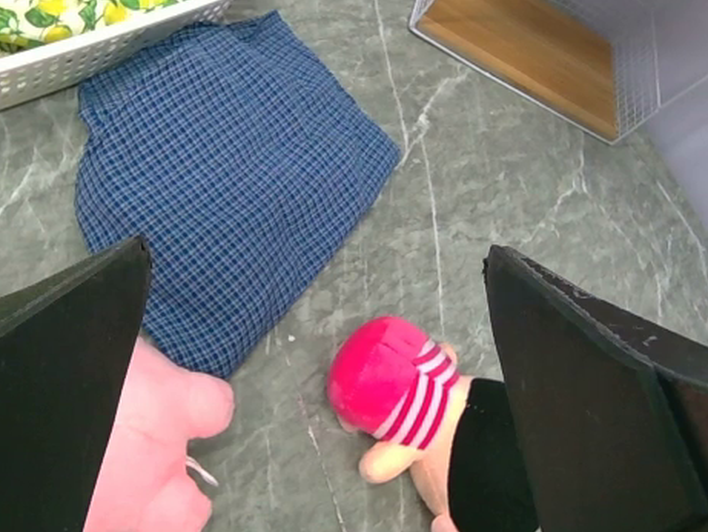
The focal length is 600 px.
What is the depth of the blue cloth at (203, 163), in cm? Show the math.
Physical size ≈ 22.7 cm
Endpoints: (117, 67), (310, 282)
Apparent size = √((310 − 117)² + (282 − 67)²) = 289 px
Depth = focal length × physical size ÷ apparent size = 600 × 22.7 ÷ 289 = 47.1 cm
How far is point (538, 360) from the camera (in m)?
0.109
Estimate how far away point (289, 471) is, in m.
0.413
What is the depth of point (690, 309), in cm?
67.2
